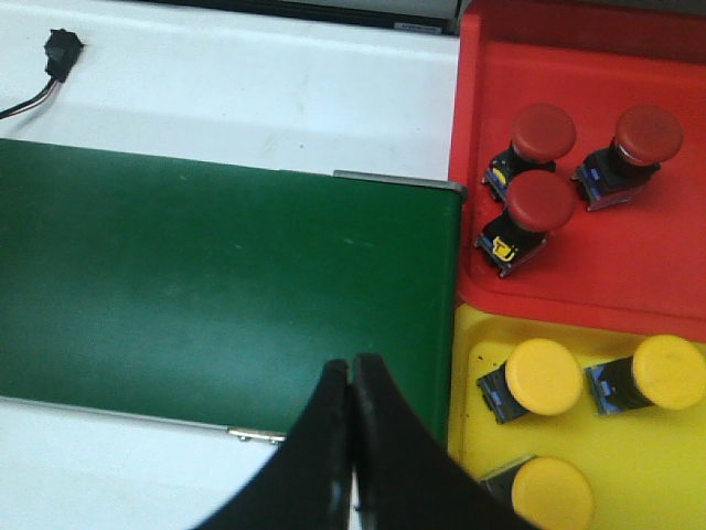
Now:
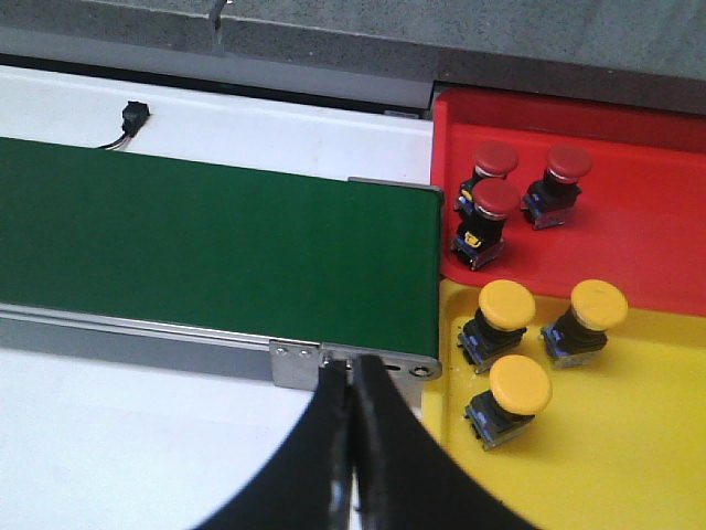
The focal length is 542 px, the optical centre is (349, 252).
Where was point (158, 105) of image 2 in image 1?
[93, 30]
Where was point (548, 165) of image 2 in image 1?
[618, 139]
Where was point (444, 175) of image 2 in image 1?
[470, 137]
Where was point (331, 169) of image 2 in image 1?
[321, 124]
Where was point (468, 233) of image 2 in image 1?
[497, 240]
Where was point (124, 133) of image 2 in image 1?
[50, 78]
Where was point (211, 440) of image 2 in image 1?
[175, 513]
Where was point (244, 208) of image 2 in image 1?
[193, 227]
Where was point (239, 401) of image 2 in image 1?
[208, 462]
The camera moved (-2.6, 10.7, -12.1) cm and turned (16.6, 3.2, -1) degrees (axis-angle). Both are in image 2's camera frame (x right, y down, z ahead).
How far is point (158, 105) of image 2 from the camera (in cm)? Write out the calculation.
Match in image 1: (93, 30)
Lens distortion: small
With the camera's turn undone = (93, 30) rotated by (-16.6, -3.2, 1) degrees = (78, 190)
Parallax in y = 190 - 105 = 85 px
Pixels from centre = 190 - 252 = -62 px
Depth = (focal length · move down - pixels from centre · move ahead) / parallax = (542 · 10.7 - (-62) · (-12.1)) / 85 = (5799.4 - 750.2) / 85 = 5049.2 / 85 = 59.4 cm
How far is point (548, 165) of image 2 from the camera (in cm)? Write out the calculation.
Match in image 1: (618, 139)
Lens distortion: small
With the camera's turn undone = (618, 139) rotated by (-16.6, -3.2, 1) degrees = (578, 303)
Parallax in y = 303 - 165 = 138 px
Pixels from centre = 303 - 252 = 51 px
Depth = (focal length · move down - pixels from centre · move ahead) / parallax = (542 · 10.7 - 51 · (-12.1)) / 138 = (5799.4 - (-617.1)) / 138 = 6416.5 / 138 = 46.5 cm
